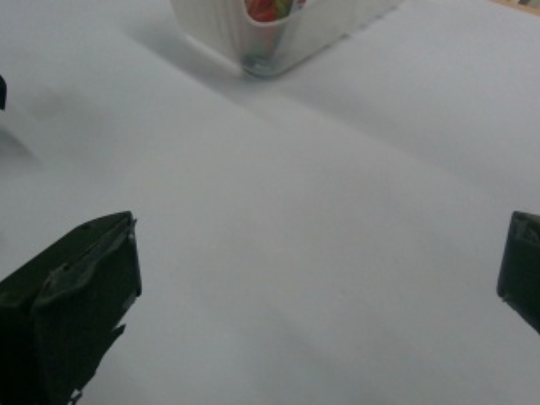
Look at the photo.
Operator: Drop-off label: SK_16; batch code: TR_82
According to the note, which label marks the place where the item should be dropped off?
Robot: The item should be dropped off at the place labelled SK_16.
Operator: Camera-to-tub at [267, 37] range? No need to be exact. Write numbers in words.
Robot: Twenty-six centimetres.
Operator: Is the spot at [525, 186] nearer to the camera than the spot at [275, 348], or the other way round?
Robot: The spot at [275, 348].
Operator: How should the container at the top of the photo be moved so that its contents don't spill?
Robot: Keep it upright and level
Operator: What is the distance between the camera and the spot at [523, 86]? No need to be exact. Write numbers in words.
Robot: Twenty-eight centimetres.
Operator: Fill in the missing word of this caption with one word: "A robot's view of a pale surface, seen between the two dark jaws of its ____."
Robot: Gripper
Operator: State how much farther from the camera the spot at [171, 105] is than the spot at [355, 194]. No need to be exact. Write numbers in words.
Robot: Six centimetres.
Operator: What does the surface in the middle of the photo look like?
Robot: It is a plain, smooth, whitish-grey surface with soft shadows on it.
